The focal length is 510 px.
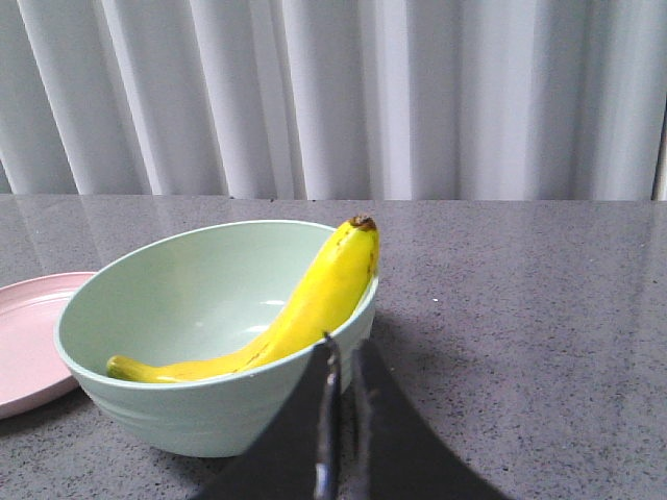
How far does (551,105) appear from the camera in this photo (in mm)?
612

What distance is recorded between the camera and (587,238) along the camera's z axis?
54.3 cm

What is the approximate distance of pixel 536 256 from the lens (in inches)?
20.37

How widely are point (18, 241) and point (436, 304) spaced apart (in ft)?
1.881

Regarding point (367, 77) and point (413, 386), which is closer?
point (413, 386)

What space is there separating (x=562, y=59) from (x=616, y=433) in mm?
438

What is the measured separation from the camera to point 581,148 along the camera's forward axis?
64.5 centimetres

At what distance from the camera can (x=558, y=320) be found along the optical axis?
16.41 inches

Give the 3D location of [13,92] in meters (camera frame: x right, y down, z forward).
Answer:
(-0.516, -0.234, 0.818)

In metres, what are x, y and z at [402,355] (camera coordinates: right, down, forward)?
(0.050, 0.090, 0.394)

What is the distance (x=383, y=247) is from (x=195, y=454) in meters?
0.337

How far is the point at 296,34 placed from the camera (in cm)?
66.0

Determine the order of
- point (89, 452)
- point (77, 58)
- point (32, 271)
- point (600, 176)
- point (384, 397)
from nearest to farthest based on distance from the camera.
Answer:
point (384, 397) < point (89, 452) < point (32, 271) < point (600, 176) < point (77, 58)

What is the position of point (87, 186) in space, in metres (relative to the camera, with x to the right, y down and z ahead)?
(-0.420, -0.087, 0.861)

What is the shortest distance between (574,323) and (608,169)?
1.002 feet

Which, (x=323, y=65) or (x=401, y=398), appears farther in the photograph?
(x=323, y=65)

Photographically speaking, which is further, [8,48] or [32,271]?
[8,48]

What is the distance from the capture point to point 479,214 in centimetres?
62.9

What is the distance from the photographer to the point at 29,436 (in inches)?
13.89

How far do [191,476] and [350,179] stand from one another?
50.1 centimetres

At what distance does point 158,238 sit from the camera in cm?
65.8

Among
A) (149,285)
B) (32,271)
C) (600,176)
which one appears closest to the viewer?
(149,285)
